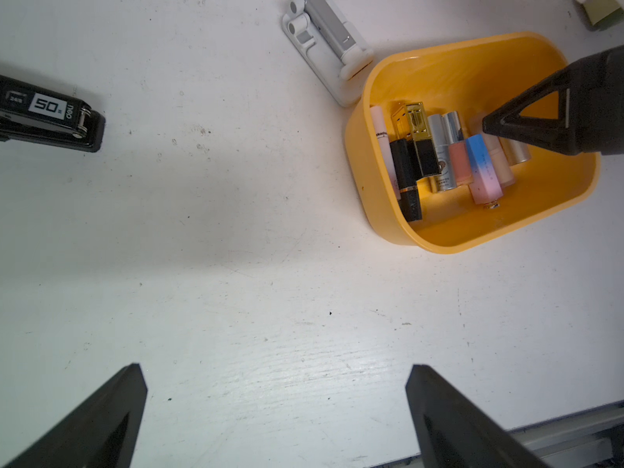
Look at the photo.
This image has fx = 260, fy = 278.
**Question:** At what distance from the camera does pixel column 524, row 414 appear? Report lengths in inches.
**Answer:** Estimated at 12.5 in.

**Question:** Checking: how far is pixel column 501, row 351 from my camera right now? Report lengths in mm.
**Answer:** Roughly 315 mm from the viewpoint.

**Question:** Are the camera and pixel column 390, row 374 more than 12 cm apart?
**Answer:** Yes.

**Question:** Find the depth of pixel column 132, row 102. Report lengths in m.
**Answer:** It's roughly 0.217 m from the lens.

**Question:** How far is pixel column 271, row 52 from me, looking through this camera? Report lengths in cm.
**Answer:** Its depth is about 26.3 cm.

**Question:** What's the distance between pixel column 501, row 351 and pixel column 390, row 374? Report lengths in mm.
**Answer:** I'd say 139 mm.

